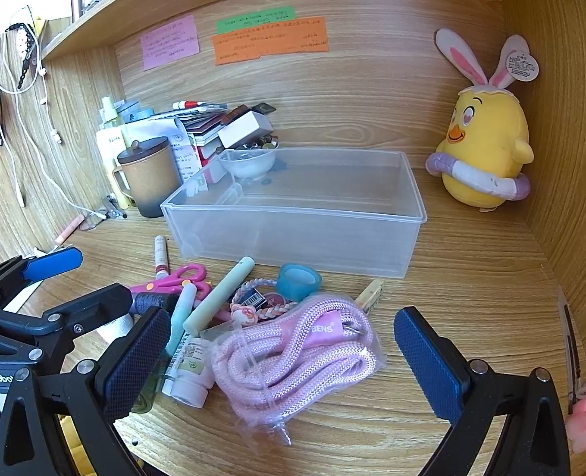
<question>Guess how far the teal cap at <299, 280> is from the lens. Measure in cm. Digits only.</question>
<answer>23.1</answer>
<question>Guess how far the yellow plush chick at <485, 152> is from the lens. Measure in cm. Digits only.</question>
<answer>25.1</answer>
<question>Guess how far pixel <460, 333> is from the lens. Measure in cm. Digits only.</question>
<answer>18.6</answer>
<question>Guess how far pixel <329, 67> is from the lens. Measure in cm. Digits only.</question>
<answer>37.4</answer>
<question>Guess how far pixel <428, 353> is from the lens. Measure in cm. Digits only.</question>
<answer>7.6</answer>
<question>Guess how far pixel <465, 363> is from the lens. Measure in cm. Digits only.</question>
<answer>6.4</answer>
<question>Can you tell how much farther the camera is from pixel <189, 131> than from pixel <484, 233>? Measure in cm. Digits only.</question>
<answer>9.8</answer>
